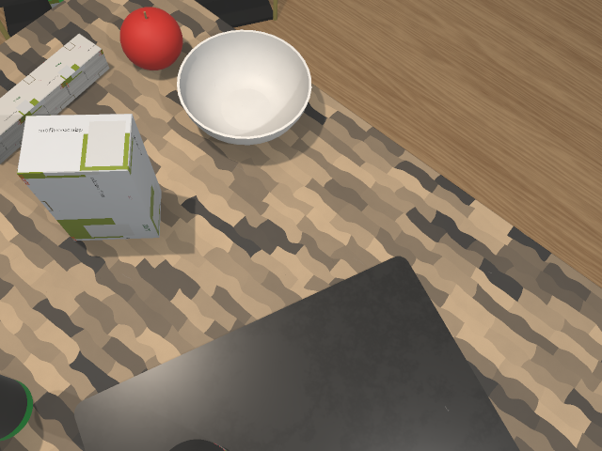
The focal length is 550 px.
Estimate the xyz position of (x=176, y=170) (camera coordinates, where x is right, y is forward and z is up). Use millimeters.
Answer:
(-152, 671, 67)

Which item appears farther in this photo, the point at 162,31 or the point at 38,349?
the point at 162,31

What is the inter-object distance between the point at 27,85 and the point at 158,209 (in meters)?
0.22

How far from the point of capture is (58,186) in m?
0.51

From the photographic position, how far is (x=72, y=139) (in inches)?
19.58

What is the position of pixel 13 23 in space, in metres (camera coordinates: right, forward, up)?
(-0.898, 1.716, 0.633)

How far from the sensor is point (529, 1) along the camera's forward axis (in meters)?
2.10

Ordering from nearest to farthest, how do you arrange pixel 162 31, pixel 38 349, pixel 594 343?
pixel 38 349, pixel 594 343, pixel 162 31

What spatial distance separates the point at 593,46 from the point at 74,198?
2075 millimetres

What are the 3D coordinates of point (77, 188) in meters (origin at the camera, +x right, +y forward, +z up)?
(-0.209, 0.513, 0.035)

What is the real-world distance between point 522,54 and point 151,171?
1779mm

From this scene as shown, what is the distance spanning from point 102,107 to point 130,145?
236 millimetres

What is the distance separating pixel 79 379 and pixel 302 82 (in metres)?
0.43

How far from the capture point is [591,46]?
6.639ft

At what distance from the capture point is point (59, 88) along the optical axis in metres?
0.67

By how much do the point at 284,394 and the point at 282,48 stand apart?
417mm

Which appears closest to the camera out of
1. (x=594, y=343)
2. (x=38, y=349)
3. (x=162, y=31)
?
(x=38, y=349)

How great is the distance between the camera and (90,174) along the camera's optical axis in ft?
1.61

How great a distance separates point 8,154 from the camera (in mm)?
662

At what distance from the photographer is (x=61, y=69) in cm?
67.2

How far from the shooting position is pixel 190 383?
22.44 inches

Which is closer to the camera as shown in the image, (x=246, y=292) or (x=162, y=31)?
(x=246, y=292)
